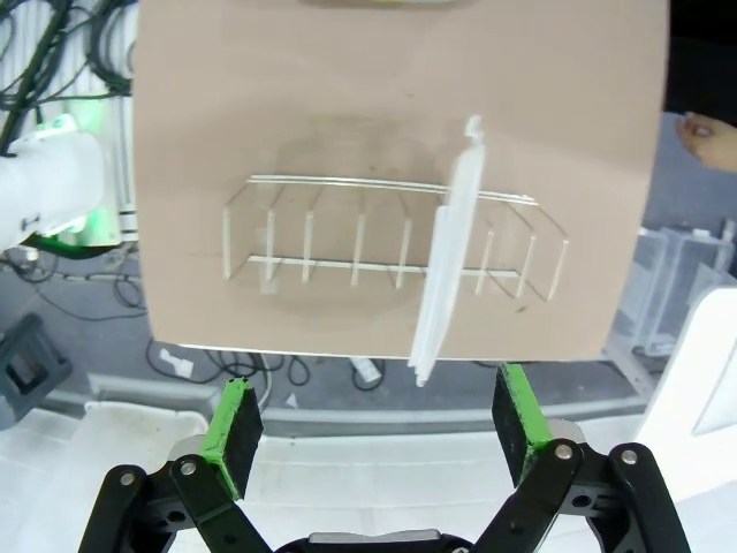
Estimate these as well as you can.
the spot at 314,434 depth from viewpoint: 157.4 cm.
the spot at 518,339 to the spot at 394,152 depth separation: 9.6 cm.
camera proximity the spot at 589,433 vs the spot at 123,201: The spot at 123,201.
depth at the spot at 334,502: 133.2 cm.
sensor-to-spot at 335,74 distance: 36.9 cm.
